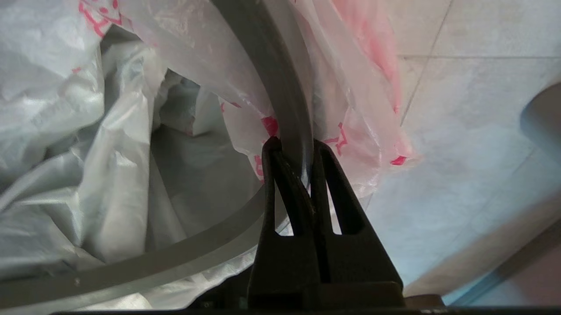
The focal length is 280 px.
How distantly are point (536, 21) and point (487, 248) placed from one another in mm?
700

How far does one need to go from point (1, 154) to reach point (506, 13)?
54.5 cm

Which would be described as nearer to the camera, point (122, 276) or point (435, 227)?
point (122, 276)

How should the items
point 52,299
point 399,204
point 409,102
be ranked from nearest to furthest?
point 52,299 < point 409,102 < point 399,204

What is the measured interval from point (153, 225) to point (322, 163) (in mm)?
148

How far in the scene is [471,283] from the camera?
1024mm

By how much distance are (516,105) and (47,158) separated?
62.9 centimetres

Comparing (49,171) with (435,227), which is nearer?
(49,171)

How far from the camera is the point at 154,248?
0.199 m

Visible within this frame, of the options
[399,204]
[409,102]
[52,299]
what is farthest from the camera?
[399,204]

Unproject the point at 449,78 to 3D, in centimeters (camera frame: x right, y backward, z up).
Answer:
(25.1, -42.3, 12.0)

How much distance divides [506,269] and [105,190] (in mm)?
1161

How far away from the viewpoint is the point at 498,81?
435 mm

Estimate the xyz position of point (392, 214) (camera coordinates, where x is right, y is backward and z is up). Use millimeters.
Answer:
(258, -663, -133)

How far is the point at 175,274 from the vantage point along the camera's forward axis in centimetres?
18.2

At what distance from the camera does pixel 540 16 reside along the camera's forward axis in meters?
0.370

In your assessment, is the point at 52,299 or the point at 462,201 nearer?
the point at 52,299

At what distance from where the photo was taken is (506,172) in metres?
0.592

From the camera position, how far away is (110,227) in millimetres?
201

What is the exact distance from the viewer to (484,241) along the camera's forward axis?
801 mm

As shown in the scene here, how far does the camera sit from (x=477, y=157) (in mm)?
551

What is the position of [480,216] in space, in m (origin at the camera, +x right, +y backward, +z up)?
(0.497, -0.705, -0.148)

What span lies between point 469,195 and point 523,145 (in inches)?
6.02
